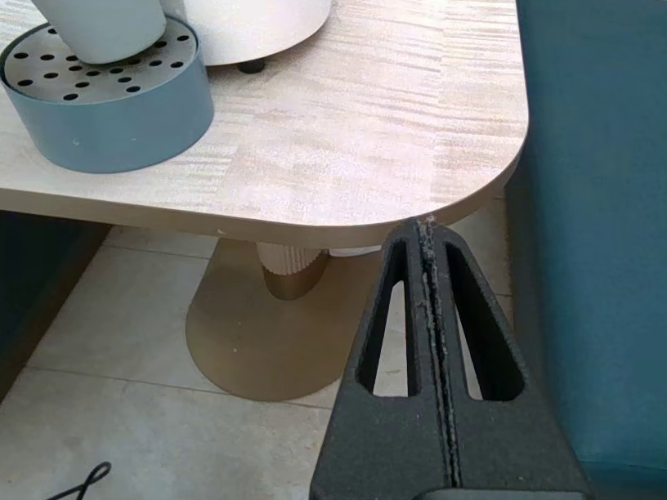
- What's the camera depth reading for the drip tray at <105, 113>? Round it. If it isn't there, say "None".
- 31 cm.
